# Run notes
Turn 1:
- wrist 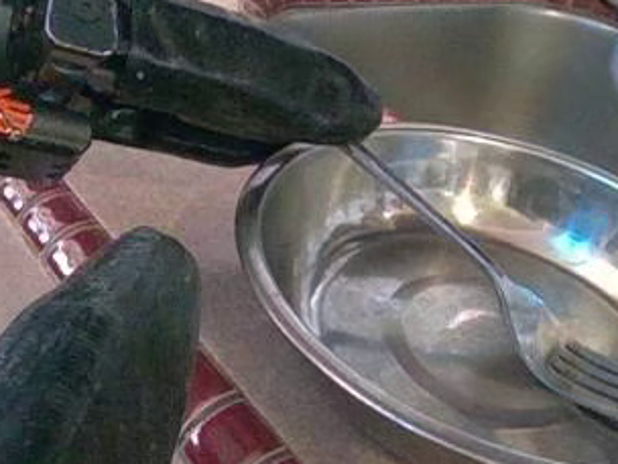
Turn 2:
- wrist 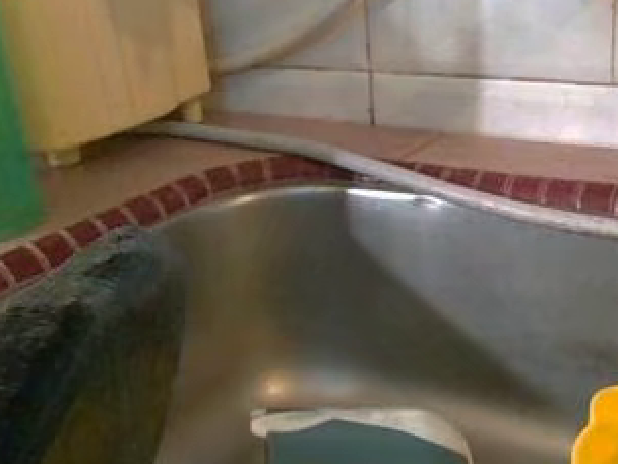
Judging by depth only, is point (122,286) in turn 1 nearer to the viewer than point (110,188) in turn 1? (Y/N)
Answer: Y
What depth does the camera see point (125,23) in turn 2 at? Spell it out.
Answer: fifty-two centimetres
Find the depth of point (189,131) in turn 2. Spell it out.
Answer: fifty-seven centimetres
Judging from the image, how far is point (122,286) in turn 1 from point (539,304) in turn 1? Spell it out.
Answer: seventeen centimetres
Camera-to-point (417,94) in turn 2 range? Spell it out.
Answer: fifty-four centimetres
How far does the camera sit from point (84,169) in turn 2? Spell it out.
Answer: fifty-two centimetres
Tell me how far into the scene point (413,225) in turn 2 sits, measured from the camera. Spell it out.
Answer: forty-seven centimetres
